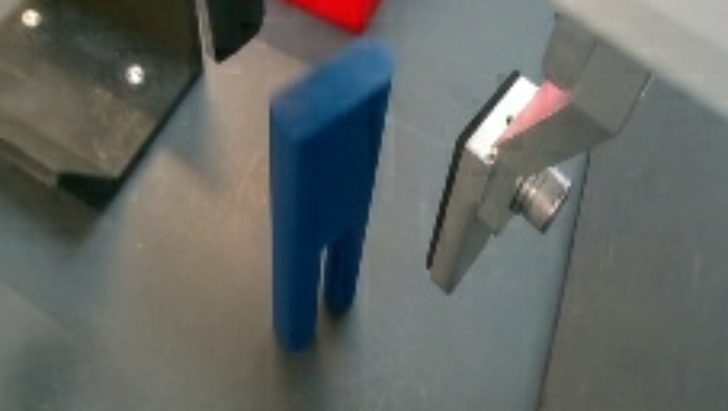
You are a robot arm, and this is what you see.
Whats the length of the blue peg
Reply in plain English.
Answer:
Somewhere around 9.7 cm.
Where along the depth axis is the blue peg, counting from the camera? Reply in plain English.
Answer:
Maybe 13.9 cm.
